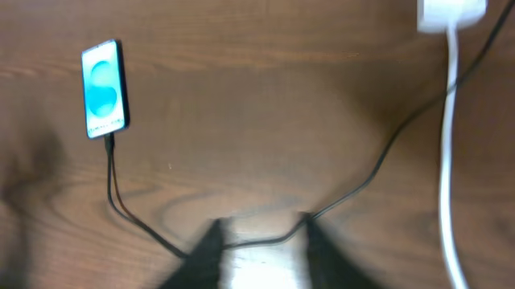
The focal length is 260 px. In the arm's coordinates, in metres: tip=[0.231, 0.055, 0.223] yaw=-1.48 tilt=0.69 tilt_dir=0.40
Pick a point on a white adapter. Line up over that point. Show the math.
White adapter: pixel (459, 13)
Where the gripper would land: (302, 212)
Gap right in the picture ≈ 0.185 m
Gap up in the picture ≈ 0.223 m
Picture right, in the arm's axes = (cos(yaw), sin(yaw)) = (cos(-1.48), sin(-1.48)) = (0.091, -0.996)
Picture up, in the arm's axes = (-sin(yaw), cos(yaw)) = (0.996, 0.091)
Move = gap right × picture right + gap up × picture up = 0.185 × (0.091, -0.996) + 0.223 × (0.996, 0.091) = (0.239, -0.164) m
New position = tip + move = (0.231, 0.055) + (0.239, -0.164) = (0.470, -0.109) m
Length of the move = √(0.239² + (-0.164)²) = 0.290 m
Already lined up (within 0.02 m)? 0.290 ≥ 0.02, so no
